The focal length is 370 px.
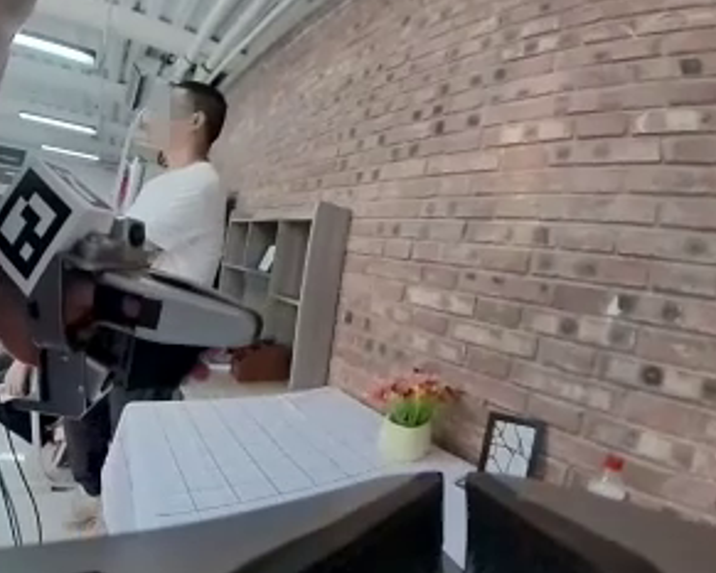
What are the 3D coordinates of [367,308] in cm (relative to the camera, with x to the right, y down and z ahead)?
(2.9, 6.7, 113.9)

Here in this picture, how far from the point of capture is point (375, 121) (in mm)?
1232

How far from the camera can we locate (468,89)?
90.5 centimetres

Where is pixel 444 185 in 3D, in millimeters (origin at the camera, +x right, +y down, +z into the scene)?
(218, -266, 938)

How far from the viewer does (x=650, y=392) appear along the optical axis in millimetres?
489

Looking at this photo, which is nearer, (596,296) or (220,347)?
(220,347)

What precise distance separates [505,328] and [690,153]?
501 millimetres

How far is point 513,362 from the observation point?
2.368 ft

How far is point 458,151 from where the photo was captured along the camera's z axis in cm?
90.8

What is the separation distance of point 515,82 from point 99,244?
902mm

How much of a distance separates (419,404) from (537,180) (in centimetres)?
53.8

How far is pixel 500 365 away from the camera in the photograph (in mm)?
743

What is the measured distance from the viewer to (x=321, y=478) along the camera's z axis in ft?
2.151

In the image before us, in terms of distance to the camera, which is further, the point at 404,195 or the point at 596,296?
the point at 404,195

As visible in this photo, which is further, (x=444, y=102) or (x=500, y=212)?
(x=444, y=102)

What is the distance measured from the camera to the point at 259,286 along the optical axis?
6.016ft

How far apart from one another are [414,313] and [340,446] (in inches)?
15.13

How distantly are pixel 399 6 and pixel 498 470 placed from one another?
156.1cm

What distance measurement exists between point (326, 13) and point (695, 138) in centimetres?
194.1

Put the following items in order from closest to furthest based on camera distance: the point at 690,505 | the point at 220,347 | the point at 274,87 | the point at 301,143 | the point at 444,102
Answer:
1. the point at 220,347
2. the point at 690,505
3. the point at 444,102
4. the point at 301,143
5. the point at 274,87

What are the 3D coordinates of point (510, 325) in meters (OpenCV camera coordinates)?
(0.318, 0.084, 0.735)

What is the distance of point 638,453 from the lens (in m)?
0.490

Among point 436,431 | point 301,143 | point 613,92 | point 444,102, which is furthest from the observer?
point 301,143
